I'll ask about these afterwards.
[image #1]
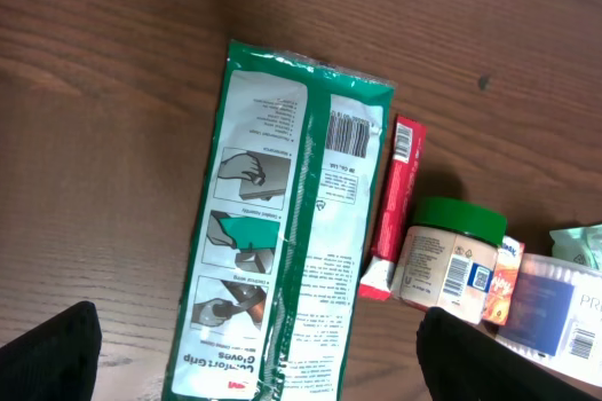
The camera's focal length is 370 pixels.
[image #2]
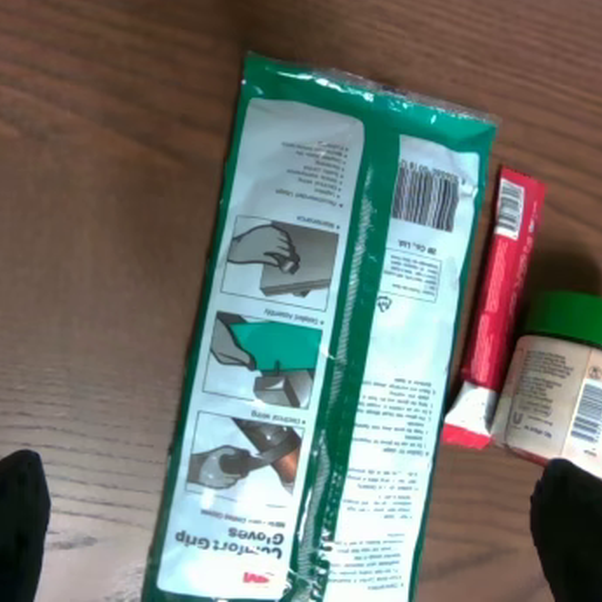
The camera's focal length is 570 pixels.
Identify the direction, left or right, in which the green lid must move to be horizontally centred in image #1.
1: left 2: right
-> 1
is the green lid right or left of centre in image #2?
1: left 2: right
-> 2
